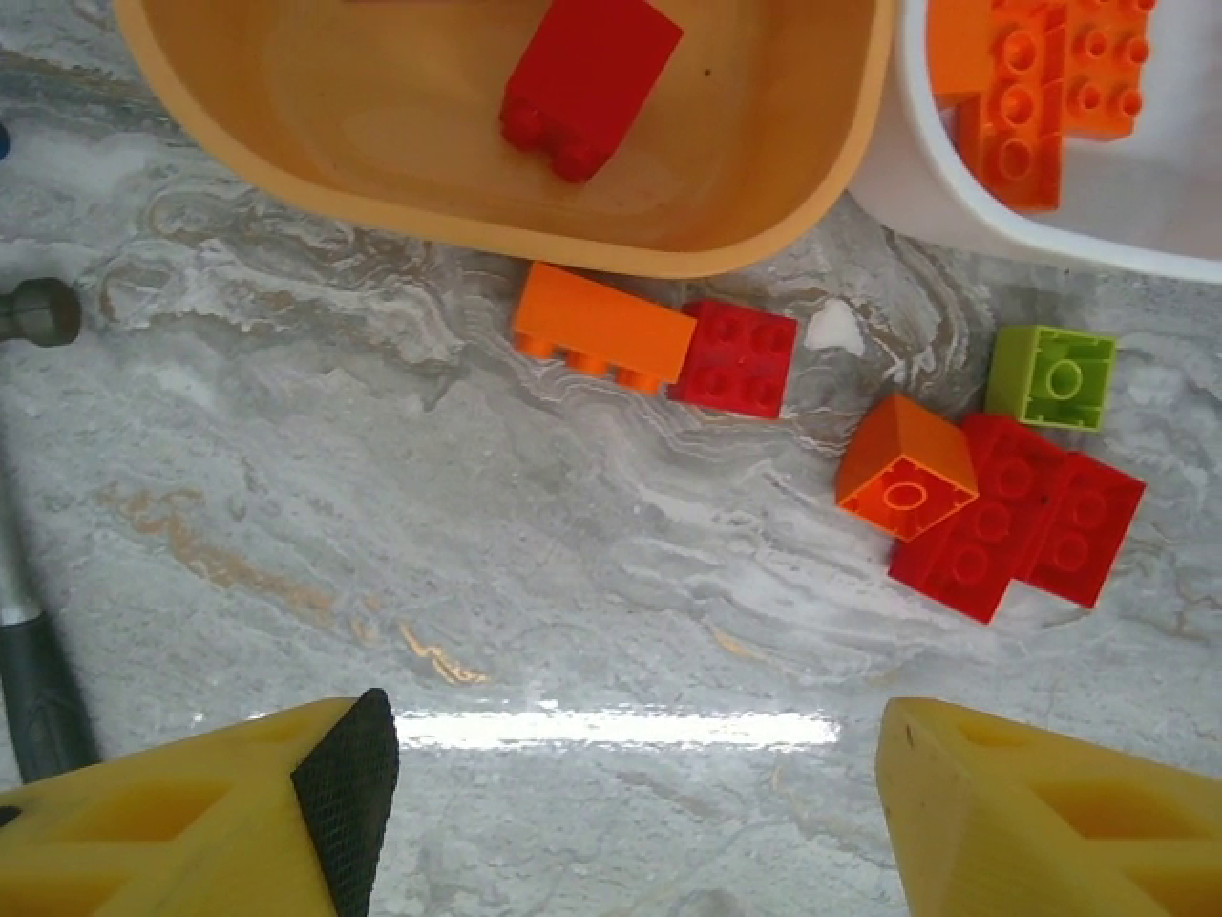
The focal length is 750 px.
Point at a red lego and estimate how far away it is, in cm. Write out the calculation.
Location: (583, 77)
Edge pixels: (527, 46), (640, 110)
Span in the image = √((640 - 527)² + (110 - 46)²) = 130 px
True span ≈ 3.2 cm
Depth = focal length × true span / span in the image = 750 × 3.2 / 130 = 18.5 cm
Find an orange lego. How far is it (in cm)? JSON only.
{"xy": [602, 325], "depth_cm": 20.3}
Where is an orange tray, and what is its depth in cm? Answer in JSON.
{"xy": [344, 115], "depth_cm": 20.7}
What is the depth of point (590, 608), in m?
0.25
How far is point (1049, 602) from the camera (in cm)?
28.2
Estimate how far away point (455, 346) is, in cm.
22.6
